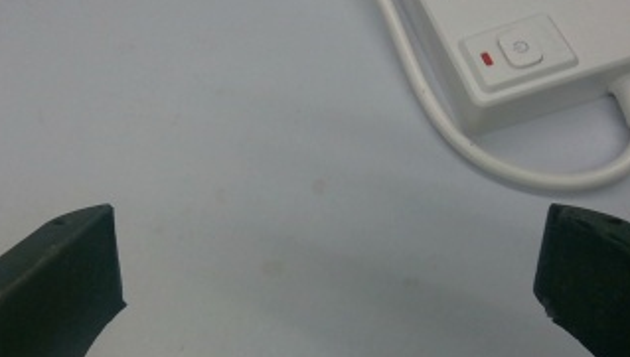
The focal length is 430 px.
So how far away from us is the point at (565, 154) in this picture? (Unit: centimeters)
18.7 cm

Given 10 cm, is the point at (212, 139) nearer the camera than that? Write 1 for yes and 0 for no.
0

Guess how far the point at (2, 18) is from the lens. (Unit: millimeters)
289 mm

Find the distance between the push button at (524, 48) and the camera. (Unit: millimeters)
181 mm

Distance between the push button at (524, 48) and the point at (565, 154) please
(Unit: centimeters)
4.8 cm

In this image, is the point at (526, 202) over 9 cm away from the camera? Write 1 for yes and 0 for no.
1

